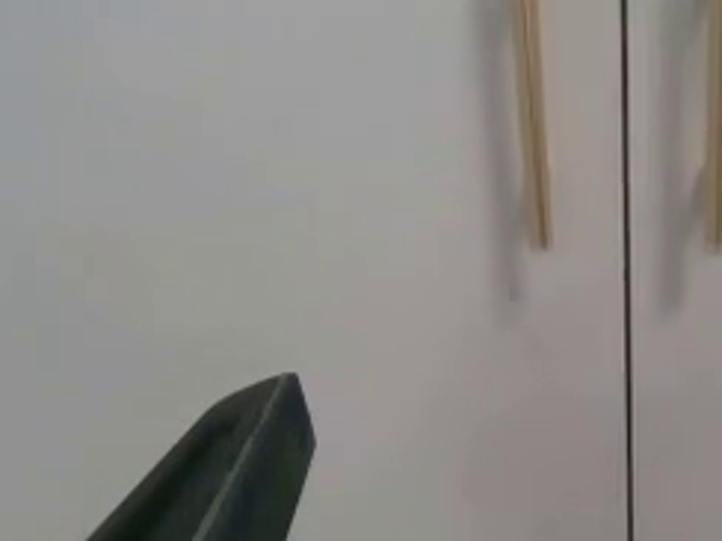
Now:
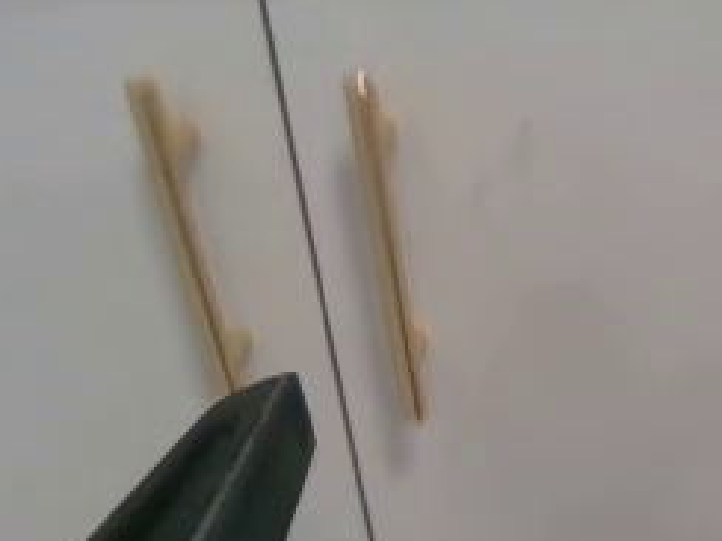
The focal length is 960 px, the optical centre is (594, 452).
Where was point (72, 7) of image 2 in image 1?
out of view
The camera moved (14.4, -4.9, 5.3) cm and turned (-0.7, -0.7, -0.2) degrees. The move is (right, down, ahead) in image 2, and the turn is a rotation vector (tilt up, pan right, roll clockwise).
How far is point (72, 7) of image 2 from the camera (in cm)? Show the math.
Same point in image 1: out of view, so can't triangulate
Depth by eye ~ 32.8 cm
